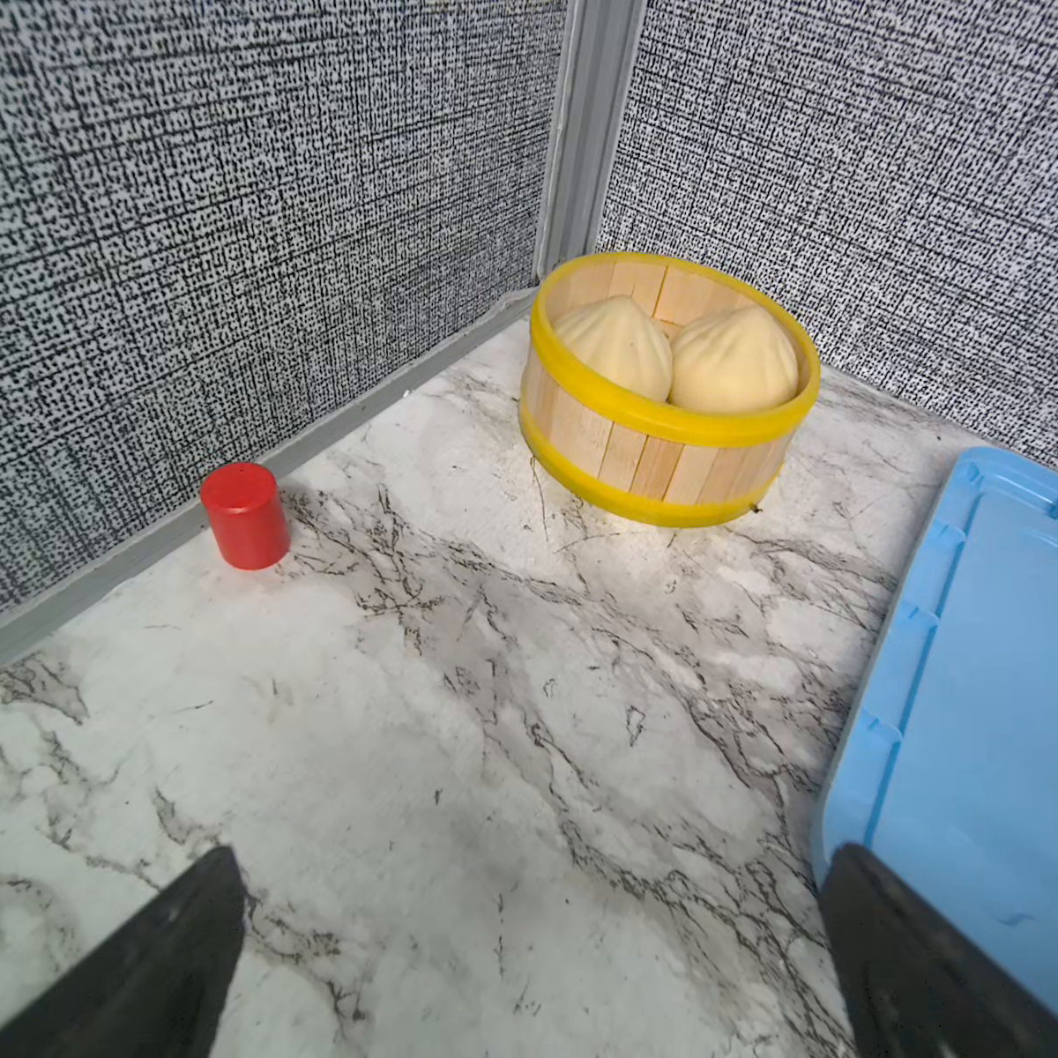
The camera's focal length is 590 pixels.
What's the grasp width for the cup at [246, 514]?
29 mm

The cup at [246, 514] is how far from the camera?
244 mm

